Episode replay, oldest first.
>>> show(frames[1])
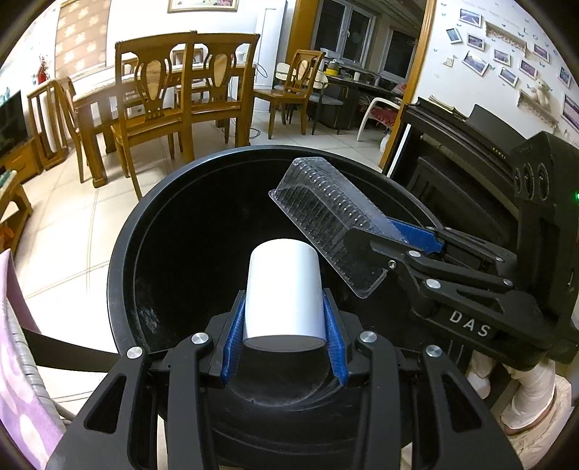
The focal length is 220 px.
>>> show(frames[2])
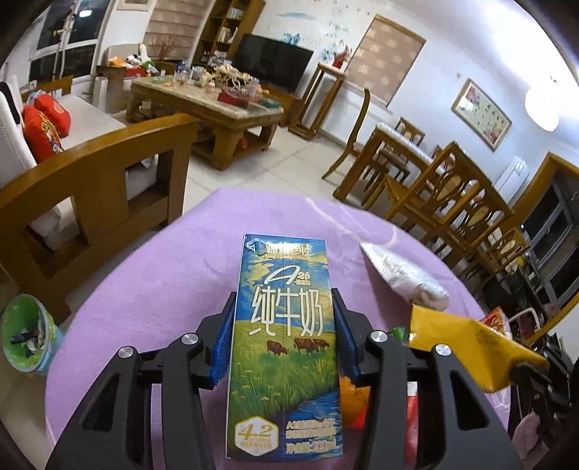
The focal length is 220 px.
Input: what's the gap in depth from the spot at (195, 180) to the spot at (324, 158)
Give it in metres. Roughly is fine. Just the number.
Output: 1.23
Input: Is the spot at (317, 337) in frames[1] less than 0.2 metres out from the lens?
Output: Yep
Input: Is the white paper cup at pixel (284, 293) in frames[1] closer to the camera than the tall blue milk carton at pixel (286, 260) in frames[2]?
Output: Yep
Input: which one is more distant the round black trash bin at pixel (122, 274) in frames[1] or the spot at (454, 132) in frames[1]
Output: spot at (454, 132) in frames[1]
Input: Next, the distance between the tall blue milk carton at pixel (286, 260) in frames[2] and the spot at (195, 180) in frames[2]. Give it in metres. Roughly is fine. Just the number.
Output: 1.46
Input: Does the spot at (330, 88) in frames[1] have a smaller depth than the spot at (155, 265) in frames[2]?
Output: Nope
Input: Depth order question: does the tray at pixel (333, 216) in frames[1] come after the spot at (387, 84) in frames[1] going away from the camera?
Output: Nope
